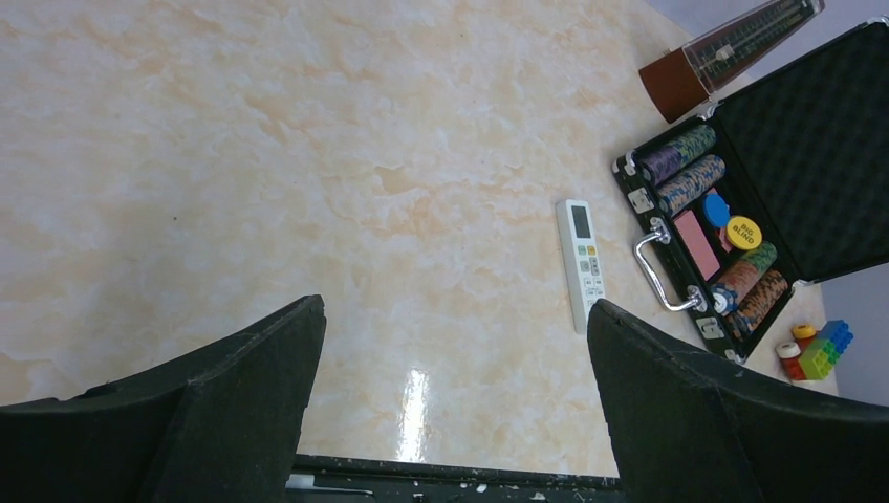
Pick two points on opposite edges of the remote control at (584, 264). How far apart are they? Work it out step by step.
Physical size ≈ 4.1 cm
Endpoints: (565, 268), (600, 262)
Size in the image = √((600 - 565)² + (268 - 262)²) = 36 px
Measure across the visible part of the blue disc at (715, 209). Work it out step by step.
Physical size ≈ 4.8 cm
Endpoints: (712, 194), (720, 228)
Size in the image = √((720 - 712)² + (228 - 194)²) = 35 px
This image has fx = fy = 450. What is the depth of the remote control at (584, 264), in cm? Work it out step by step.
Depth = focal length × physical size / size in the image = 450 × 4.1 / 36 = 51.2 cm
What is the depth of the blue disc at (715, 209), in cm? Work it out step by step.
Depth = focal length × physical size / size in the image = 450 × 4.8 / 35 = 61.7 cm
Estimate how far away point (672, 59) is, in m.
0.632
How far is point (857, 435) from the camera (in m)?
0.058
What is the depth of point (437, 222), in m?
0.440
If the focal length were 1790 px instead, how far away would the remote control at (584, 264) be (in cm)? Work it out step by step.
Depth = focal length × physical size / size in the image = 1790 × 4.1 / 36 = 203.9 cm
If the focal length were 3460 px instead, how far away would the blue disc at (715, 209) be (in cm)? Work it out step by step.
Depth = focal length × physical size / size in the image = 3460 × 4.8 / 35 = 474.5 cm
